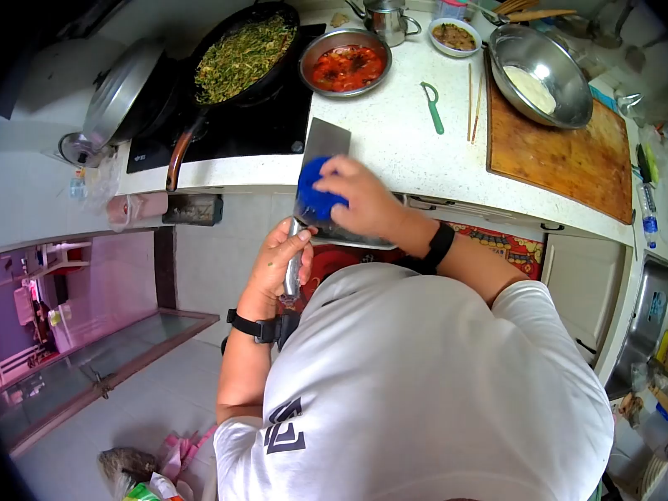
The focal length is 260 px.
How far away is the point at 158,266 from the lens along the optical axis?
1.634m

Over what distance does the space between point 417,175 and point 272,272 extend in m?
0.380

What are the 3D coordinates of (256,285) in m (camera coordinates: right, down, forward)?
(-0.113, 0.049, 0.359)

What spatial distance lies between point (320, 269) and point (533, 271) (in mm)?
1191

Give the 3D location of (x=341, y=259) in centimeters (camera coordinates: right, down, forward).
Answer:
(3.6, 4.3, 124.7)

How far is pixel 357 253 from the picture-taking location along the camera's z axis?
1269mm

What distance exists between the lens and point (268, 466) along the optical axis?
15.4 cm

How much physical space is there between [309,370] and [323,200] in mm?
230

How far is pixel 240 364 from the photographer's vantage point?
33.8 cm

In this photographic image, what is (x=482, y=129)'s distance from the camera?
48.4 centimetres

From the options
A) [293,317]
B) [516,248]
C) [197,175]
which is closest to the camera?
[293,317]

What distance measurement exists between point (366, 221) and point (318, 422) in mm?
244

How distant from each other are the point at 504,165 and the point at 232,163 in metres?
0.666

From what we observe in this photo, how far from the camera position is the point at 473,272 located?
298 millimetres

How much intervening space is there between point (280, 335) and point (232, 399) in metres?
0.131

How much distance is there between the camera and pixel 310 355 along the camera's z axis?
24.1 centimetres

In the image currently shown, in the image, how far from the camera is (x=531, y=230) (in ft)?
3.594

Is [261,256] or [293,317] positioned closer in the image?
[261,256]

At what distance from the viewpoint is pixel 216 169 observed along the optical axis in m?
0.634

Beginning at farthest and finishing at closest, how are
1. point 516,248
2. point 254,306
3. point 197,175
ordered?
point 516,248 > point 197,175 > point 254,306

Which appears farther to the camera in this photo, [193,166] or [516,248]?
[516,248]

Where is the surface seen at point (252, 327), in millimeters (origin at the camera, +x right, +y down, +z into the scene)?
(-123, 112, 357)

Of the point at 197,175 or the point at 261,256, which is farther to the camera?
the point at 197,175
